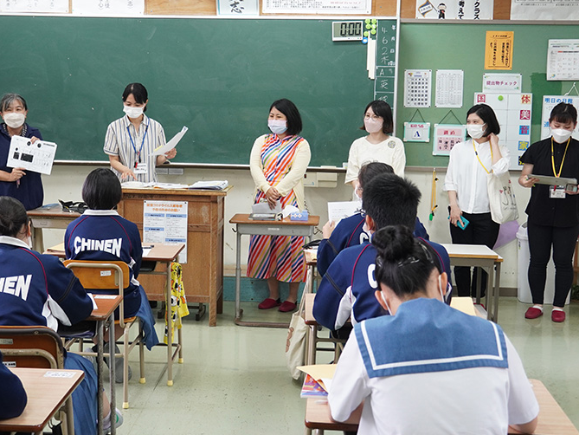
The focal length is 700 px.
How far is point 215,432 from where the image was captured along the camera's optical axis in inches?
127

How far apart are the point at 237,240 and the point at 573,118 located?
2548 millimetres

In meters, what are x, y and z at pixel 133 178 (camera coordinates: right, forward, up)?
(-1.16, 5.20, 0.29)

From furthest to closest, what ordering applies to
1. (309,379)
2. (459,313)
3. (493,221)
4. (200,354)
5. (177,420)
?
(493,221) → (200,354) → (177,420) → (309,379) → (459,313)

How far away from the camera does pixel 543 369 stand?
167 inches

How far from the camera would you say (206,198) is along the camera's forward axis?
4.90 meters

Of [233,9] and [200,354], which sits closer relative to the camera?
[200,354]

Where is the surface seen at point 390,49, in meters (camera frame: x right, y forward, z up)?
(0.80, 5.58, 1.32)

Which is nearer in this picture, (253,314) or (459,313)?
(459,313)

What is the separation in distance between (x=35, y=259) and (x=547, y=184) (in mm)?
3951

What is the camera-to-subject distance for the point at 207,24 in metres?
5.66

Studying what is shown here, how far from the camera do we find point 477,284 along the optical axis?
5.10m

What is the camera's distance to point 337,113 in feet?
18.8

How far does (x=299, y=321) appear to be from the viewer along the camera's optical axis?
12.3 feet

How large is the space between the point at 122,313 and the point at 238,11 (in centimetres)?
320

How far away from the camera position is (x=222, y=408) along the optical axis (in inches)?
139

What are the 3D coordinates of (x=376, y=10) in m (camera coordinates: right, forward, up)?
(0.70, 5.64, 1.65)

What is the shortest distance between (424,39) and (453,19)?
27 centimetres

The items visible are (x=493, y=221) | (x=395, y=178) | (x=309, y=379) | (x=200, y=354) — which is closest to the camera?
(x=309, y=379)

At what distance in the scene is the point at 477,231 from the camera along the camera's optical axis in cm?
535

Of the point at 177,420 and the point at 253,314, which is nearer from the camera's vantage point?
the point at 177,420

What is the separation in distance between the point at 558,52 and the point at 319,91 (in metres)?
1.93

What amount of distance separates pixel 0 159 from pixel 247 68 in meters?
2.04
